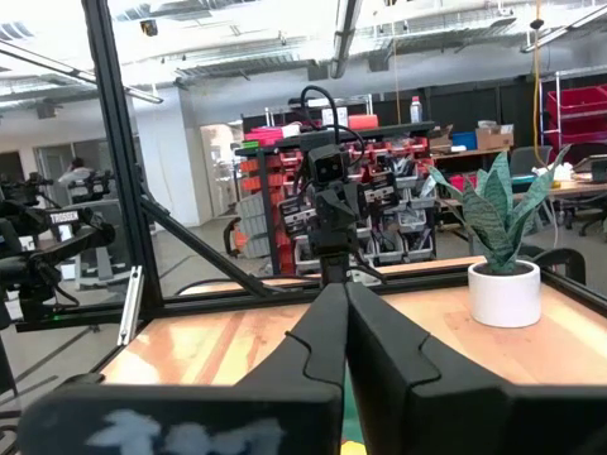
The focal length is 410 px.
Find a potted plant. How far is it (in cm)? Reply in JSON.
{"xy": [496, 220], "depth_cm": 55.2}
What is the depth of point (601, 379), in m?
0.426
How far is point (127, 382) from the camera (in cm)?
55.5
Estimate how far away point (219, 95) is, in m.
4.937
